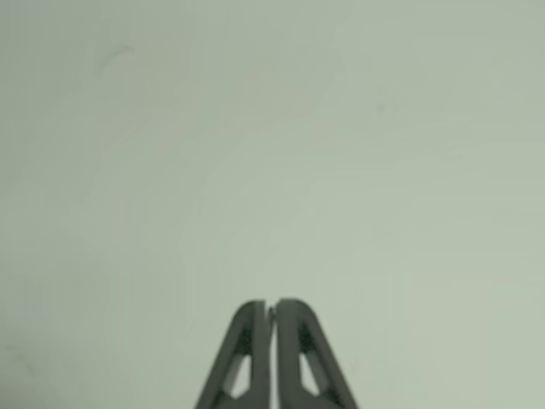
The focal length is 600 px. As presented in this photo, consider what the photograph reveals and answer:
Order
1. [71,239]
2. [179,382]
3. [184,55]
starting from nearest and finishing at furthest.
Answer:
[184,55], [71,239], [179,382]

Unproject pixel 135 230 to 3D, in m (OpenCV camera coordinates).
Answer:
(-0.146, 0.028, 0.630)

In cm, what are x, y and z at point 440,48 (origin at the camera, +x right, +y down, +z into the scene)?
(15.0, -13.9, 55.3)

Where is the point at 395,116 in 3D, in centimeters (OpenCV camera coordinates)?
(11.7, -8.3, 57.9)

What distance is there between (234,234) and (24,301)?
261 millimetres

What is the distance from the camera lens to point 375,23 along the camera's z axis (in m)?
0.542

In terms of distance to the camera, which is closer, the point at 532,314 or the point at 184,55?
the point at 184,55

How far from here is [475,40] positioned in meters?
0.550

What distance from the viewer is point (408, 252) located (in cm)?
64.8

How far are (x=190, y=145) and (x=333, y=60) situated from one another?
0.515 ft

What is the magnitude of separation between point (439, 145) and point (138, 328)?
0.392m

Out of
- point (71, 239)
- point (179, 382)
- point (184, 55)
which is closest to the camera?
point (184, 55)

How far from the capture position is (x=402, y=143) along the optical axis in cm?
59.2

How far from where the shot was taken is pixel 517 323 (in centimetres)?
69.6

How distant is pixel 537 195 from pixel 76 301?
0.516m

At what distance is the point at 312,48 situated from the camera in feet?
1.801

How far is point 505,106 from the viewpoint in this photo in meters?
0.578

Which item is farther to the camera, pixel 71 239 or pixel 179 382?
pixel 179 382

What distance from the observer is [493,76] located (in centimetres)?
56.5

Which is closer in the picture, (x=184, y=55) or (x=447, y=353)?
(x=184, y=55)

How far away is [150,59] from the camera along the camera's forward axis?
550mm

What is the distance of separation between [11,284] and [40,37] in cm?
28.2

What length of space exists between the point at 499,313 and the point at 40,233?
0.526 meters
